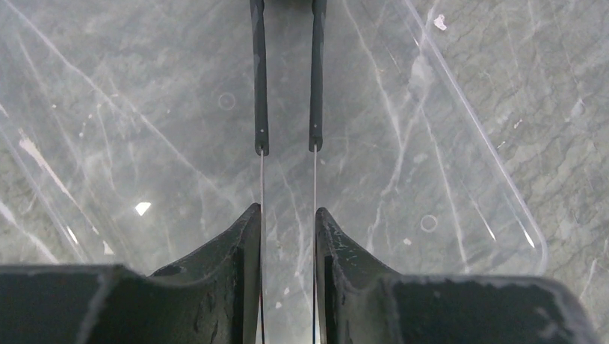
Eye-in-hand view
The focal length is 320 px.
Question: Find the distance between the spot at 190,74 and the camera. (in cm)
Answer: 20.4 cm

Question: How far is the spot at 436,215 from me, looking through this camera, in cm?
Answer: 20.8 cm

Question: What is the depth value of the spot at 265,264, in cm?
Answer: 20.9 cm

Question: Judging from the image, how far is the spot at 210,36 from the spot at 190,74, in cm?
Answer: 2.7 cm

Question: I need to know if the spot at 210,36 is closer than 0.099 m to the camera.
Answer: nope

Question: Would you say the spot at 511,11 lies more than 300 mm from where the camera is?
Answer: nope

